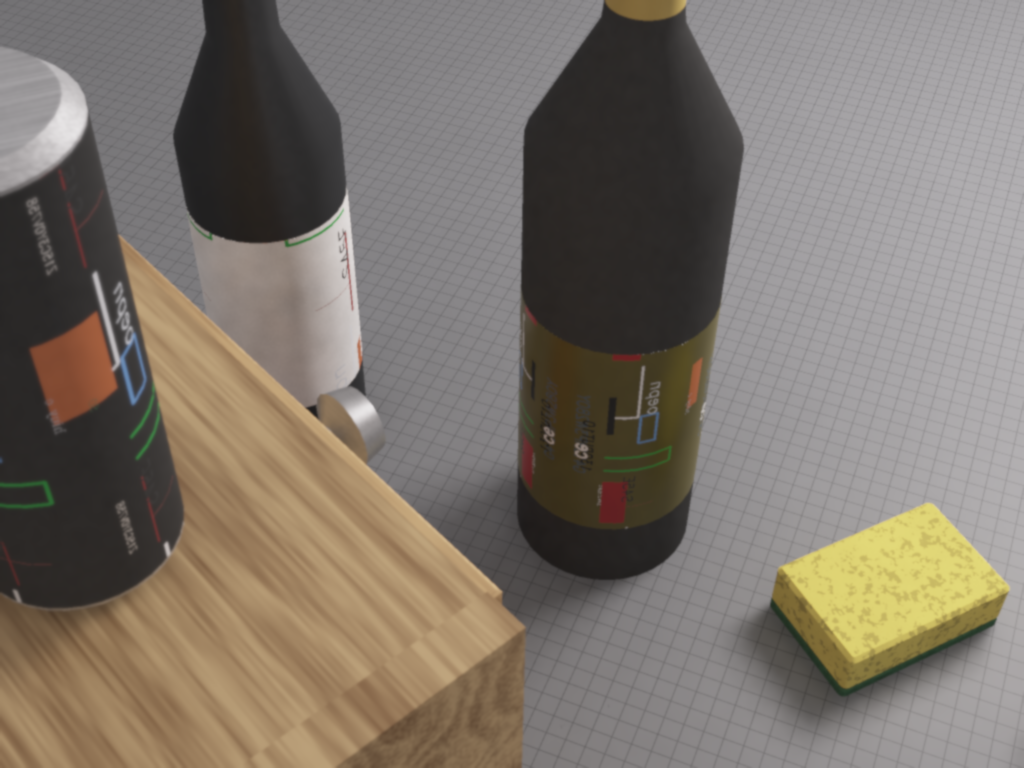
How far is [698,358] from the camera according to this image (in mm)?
615

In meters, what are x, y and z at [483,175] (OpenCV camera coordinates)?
(-0.019, -0.136, 0.933)

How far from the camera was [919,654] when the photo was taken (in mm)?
667

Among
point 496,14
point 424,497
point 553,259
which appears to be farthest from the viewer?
point 496,14

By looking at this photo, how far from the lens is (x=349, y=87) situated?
1.003 m

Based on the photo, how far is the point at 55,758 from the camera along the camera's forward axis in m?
0.328

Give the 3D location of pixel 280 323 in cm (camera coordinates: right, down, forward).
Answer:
(-11.1, -2.9, 68.5)

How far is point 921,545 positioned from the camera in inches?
26.84

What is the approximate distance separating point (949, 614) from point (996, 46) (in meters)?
0.551

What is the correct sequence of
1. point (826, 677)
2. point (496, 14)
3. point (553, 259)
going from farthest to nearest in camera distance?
point (496, 14), point (826, 677), point (553, 259)

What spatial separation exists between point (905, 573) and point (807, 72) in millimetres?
471

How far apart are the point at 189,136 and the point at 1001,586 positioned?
42.4 centimetres

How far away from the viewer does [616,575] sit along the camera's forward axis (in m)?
0.701

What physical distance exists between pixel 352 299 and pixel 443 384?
4.05 inches

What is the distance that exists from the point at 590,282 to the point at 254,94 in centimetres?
17.0

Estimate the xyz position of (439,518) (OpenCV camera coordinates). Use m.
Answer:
(-0.037, 0.069, 0.730)

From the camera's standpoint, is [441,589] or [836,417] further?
[836,417]

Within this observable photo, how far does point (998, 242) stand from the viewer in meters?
0.889

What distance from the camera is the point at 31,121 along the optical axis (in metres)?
0.275

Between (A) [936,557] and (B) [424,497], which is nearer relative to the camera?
(A) [936,557]

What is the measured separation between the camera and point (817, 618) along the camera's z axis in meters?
0.653

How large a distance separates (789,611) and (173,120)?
551mm
